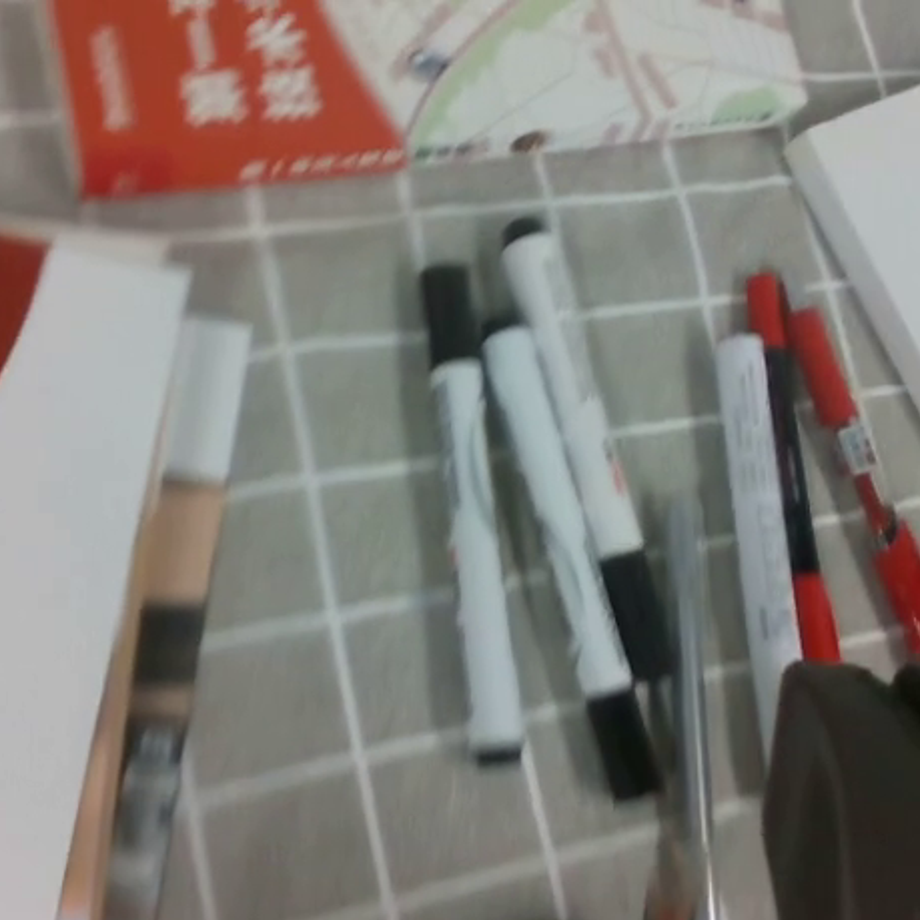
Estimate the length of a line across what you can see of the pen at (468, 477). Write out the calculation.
Actual span ≈ 14.6 cm
Endpoints: (446, 264), (499, 762)
Apparent span = √((499 − 446)² + (762 − 264)²) = 501 px
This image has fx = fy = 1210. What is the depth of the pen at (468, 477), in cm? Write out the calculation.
Distance from the camera = focal length × actual span / apparent span = 1210 × 14.6 / 501 = 35.3 cm
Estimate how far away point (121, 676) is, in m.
0.306
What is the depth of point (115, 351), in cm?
32.2
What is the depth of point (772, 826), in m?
0.120
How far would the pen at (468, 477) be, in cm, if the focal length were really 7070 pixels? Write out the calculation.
Distance from the camera = focal length × actual span / apparent span = 7070 × 14.6 / 501 = 206.0 cm
